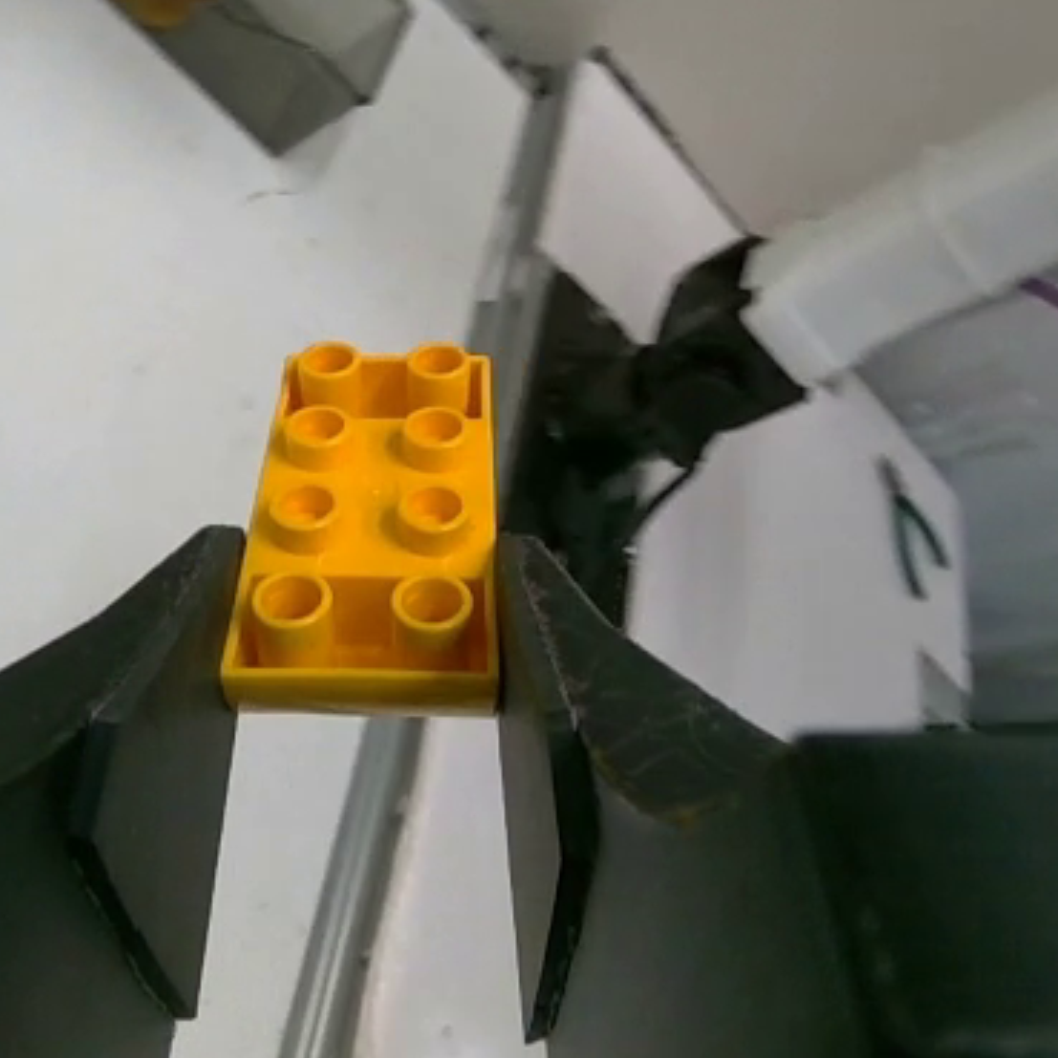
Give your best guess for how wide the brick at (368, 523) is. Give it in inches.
1.2
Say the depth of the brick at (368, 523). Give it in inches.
5.8
